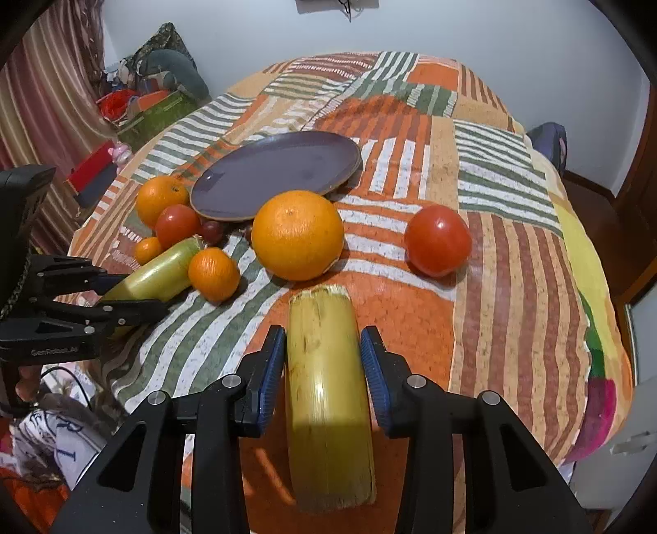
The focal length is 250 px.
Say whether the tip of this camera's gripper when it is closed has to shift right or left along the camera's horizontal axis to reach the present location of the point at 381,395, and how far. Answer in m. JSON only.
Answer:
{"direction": "right", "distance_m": 0.018}

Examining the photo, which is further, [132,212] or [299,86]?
[299,86]

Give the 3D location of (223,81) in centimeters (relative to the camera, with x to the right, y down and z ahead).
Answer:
(-62.0, -120.9, 118.1)

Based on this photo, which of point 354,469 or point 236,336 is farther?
point 236,336

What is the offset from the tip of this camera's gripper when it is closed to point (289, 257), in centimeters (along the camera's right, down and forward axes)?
(-2.1, -4.6, 2.4)

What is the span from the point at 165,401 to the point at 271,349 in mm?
46

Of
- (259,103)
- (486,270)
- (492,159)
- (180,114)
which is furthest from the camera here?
(180,114)

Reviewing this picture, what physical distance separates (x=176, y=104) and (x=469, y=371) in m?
1.795

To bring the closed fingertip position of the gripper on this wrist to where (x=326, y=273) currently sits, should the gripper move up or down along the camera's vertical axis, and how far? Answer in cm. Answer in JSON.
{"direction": "up", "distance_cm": 3.6}

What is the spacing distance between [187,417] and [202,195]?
0.243 metres

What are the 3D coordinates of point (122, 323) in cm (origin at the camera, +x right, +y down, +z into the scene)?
(-13.2, 3.4, 12.8)

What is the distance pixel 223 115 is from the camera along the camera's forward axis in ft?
1.400

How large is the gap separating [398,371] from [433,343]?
0.208 ft

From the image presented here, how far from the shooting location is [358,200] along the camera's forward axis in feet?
0.709

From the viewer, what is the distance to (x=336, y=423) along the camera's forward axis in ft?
0.260

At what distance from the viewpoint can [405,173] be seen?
0.773 ft

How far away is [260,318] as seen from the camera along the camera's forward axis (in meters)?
0.147

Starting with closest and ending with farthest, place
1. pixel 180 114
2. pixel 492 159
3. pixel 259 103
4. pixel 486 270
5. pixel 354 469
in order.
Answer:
pixel 354 469
pixel 486 270
pixel 492 159
pixel 259 103
pixel 180 114

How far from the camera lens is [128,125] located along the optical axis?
102.1 cm

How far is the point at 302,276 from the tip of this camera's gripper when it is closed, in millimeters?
49

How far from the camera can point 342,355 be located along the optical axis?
98mm

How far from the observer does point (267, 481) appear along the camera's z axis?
0.088 metres

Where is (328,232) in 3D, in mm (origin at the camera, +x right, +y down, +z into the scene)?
(5, -24, 156)

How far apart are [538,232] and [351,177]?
192 mm

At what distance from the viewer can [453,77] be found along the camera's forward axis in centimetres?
41.0

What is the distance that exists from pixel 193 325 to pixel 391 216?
169 mm
